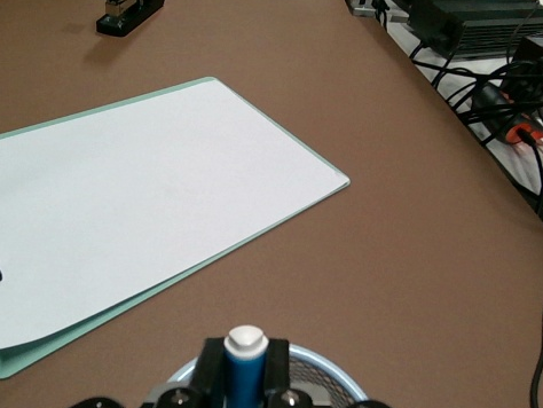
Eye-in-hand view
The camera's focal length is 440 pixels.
If I'm looking through this camera, how far away is the slim bright-blue marker at (246,400)? Use a full sentence. From the lens, the slim bright-blue marker at (246,400) is about 14.7 cm away.
Checking: how far is the point at (508,183) from my camera right now? Use a full sentence. By my estimate, the point at (508,183) is 44.3 cm from the camera.
Depth ordering question: the point at (280,195) in front of the point at (355,85) relative to the camera? Reply YES or NO. YES
farther from camera: the point at (53,114) or the point at (48,358)? Use a full sentence. Of the two, the point at (53,114) and the point at (48,358), the farther is the point at (53,114).
What is the true 3D distance from the slim bright-blue marker at (246,400) to the point at (48,358)? Use a full sentence. The real-world distance between the slim bright-blue marker at (246,400) and the point at (48,358) is approximately 16.6 cm.
Which of the two, the point at (110,297) or the point at (1,100), is further from the camera? Use a full sentence. Between the point at (110,297) and the point at (1,100), the object deeper in the scene is the point at (1,100).
I'd like to know the distance between the point at (53,114) and the point at (110,297). Use a full sentence. The distance from the point at (53,114) to the point at (110,297) is 22.8 cm.
